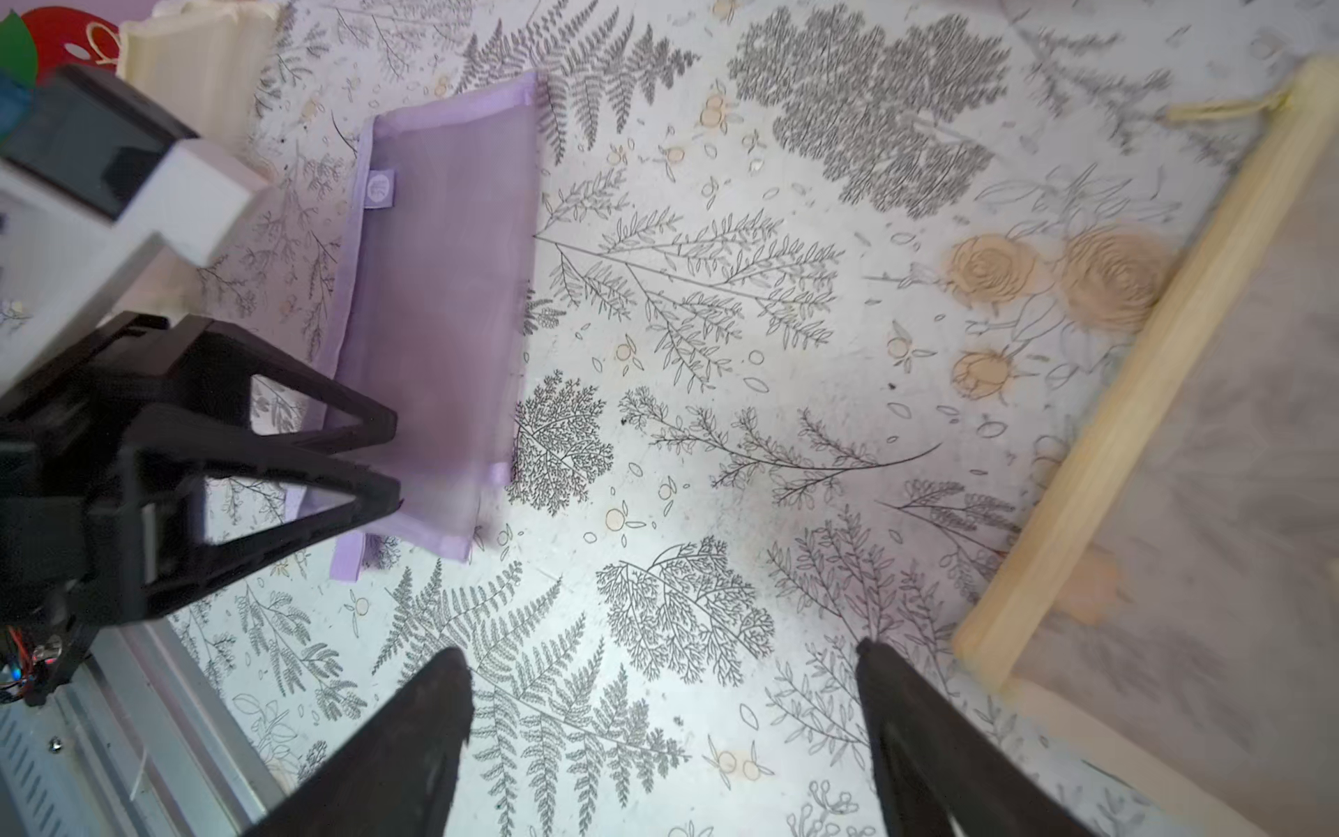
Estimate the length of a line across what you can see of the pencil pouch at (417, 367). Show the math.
Physical size ≈ 24.8 cm
Opposite edges: (399, 539), (446, 99)
Size in pixels = √((446 − 399)² + (539 − 99)²) = 443 px
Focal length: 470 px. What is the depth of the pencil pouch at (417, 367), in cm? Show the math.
Depth = focal length × physical size / size in pixels = 470 × 24.8 / 443 = 26.3 cm
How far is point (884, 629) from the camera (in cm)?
17.4
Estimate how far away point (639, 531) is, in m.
0.21
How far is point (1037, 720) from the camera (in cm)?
15.5
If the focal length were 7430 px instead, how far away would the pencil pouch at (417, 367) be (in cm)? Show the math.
Depth = focal length × physical size / size in pixels = 7430 × 24.8 / 443 = 415.9 cm
